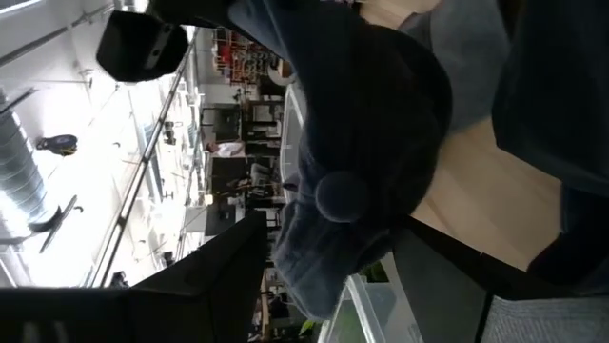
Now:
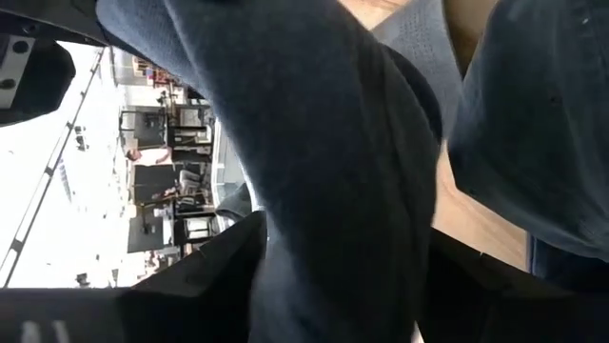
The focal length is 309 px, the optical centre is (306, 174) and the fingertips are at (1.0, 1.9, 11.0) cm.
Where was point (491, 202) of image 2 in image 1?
[525, 155]
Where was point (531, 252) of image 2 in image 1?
[563, 201]
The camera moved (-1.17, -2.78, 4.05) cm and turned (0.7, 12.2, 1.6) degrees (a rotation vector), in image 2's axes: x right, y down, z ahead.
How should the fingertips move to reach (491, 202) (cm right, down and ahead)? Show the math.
Same point in image 1: (525, 155)
Lens distortion: small
Corrected for the turn = (525, 155) rotated by (-0.7, -12.2, -1.6) degrees = (437, 156)
Disparity in x = 437 − 491 = -54 px
Pixels from centre = 437 − 306 = 131 px
Depth = (focal length × move right − pixels from centre × move ahead) / disparity = (309 × (-1.17) − 131 × 4.05) / (-54) = (-361.53 − 530.55) / (-54) = -892.08 / (-54) = 16.5 cm
Right of the camera = (x − centre x) × depth / focal length = (491 − 306) × 16.5 / 309 = 9.9 cm
Down from the camera = (y − centre y) × depth / focal length = (202 − 174) × 16.5 / 309 = 1.5 cm
Offset = (right, down, depth) − fingertips = (9.9, 1.5, 16.5) − (1.0, 1.9, 11.0) = (8.9, -0.4, 5.5) cm
If I closed now, would that point be between the fingertips? no
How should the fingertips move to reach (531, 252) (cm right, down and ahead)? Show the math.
Same point in image 1: (563, 201)
Lens distortion: small
Corrected for the turn = (563, 201) rotated by (-0.7, -12.2, -1.6) degrees = (468, 196)
Disparity in x = 468 − 531 = -63 px
Pixels from centre = 468 − 306 = 162 px
Depth = (focal length × move right − pixels from centre × move ahead) / disparity = (309 × (-1.17) − 162 × 4.05) / (-63) = (-361.53 − 656.1) / (-63) = -1017.63 / (-63) = 16.2 cm
Right of the camera ≈ 12.0 cm
Down from the camera ≈ 4.1 cm
Offset = (right, down, depth) − fingertips = (12.0, 4.1, 16.2) − (1.0, 1.9, 11.0) = (11.0, 2.2, 5.2) cm
If I closed now, would that point be between the fingertips? no
